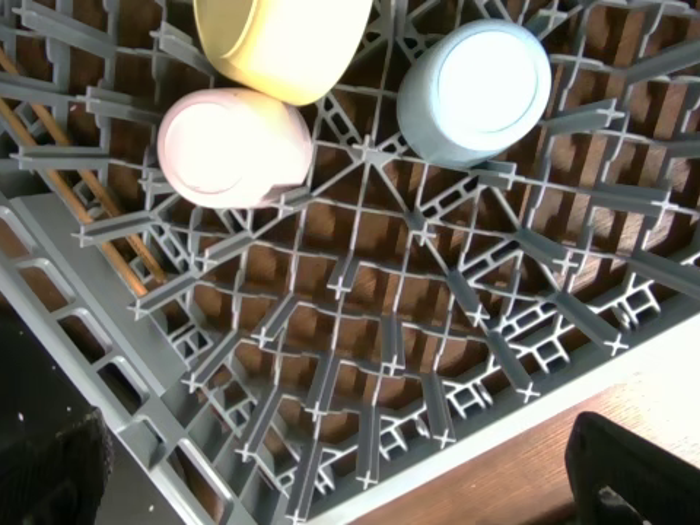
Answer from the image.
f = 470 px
How far from the camera would you say point (337, 496) is? Roughly is fine. -> About 37 cm.
How much distance lies between point (509, 51) and point (337, 496), point to point? Roughly is fine. -> Just about 33 cm.
Range to point (680, 419)? Roughly is fine. -> That's 36 cm.
Checking: how far is point (34, 107) from my camera right now? Roughly is fine. -> Depth: 32 cm.
distance from point (34, 107) to point (597, 420)? Roughly is fine. -> It comes to 38 cm.
